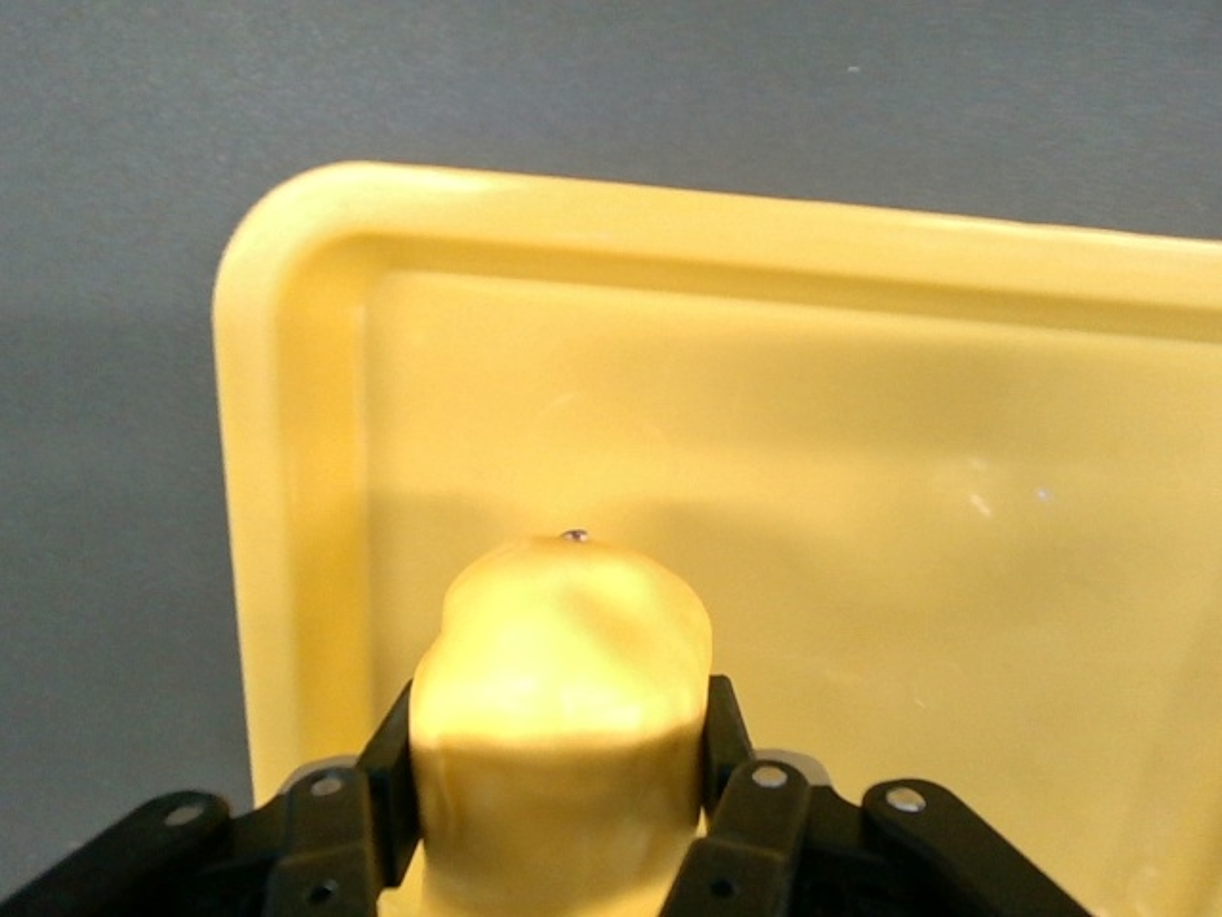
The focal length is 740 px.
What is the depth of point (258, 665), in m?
0.189
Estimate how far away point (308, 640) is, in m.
0.192
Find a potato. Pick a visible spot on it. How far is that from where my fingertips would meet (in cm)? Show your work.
Where the fingertips would meet: at (570, 746), depth ≈ 16.4 cm
Potato: at (558, 717), depth ≈ 12.7 cm
Forward = object depth - fingertip depth = 12.7 - 16.4 = -3.7 cm
Right of the fingertips ≈ 0.0 cm
Down from the fingertips ≈ -1.9 cm
Straight-line distance = sqrt(forward^2 + right^2 + down^2) = sqrt((-3.7)^2 + 0.0^2 + (-1.9)^2) = 4.2 cm
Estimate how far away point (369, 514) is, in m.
0.200
